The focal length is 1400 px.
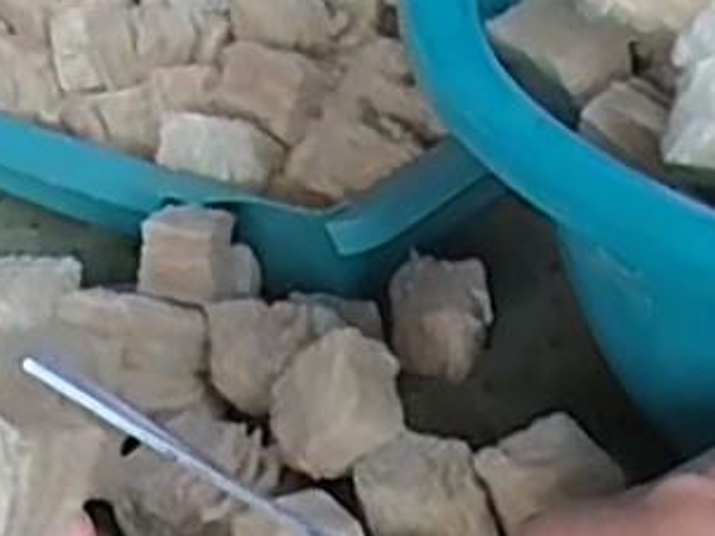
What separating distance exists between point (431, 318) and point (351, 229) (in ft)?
0.113

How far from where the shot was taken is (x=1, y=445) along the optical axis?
0.765 feet

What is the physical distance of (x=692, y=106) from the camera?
0.920 ft

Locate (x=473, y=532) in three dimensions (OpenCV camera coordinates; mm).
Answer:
(28, 64, 338)

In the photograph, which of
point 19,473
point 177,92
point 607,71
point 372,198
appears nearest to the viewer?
point 19,473

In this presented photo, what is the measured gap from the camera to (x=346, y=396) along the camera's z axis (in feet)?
1.116

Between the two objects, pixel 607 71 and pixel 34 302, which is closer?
pixel 607 71

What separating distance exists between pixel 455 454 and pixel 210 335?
0.077m

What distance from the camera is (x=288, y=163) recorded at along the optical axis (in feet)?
1.472

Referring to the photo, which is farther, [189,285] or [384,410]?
[189,285]

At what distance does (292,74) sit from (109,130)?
0.070 m

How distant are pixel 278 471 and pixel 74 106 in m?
0.178

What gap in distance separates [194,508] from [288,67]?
0.158 metres

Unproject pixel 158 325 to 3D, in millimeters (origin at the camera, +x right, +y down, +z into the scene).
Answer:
(-52, 15, 369)

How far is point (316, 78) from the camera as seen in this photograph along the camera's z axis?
44.8 centimetres

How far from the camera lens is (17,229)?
1.676ft

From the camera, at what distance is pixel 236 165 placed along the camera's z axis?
435 millimetres

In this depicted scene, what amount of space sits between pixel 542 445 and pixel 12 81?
0.812 feet

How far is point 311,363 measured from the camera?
350 mm

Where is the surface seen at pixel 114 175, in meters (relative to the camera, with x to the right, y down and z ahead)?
(-0.076, -0.029, 0.446)

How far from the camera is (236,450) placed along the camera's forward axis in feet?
1.191

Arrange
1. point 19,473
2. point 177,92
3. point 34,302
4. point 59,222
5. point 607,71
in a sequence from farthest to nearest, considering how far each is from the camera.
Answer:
point 59,222
point 177,92
point 34,302
point 607,71
point 19,473
